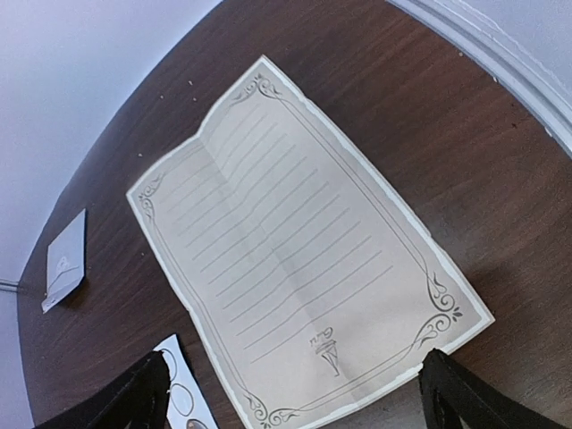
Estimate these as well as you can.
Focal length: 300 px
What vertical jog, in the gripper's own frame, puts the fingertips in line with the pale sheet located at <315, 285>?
down 36 millimeters

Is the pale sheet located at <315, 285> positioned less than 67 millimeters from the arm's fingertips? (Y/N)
N

